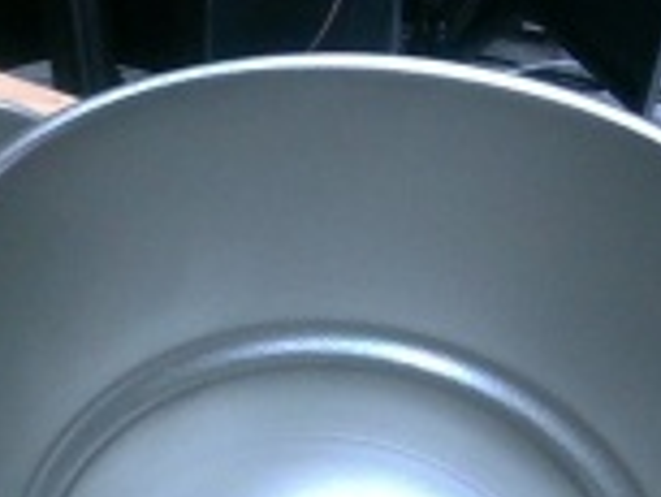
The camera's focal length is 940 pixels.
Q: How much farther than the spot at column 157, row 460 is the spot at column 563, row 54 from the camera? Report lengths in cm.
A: About 204.5 centimeters.
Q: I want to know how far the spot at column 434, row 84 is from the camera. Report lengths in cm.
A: About 10.8 centimeters.
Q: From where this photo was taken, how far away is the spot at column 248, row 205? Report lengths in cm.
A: About 11.5 centimeters.
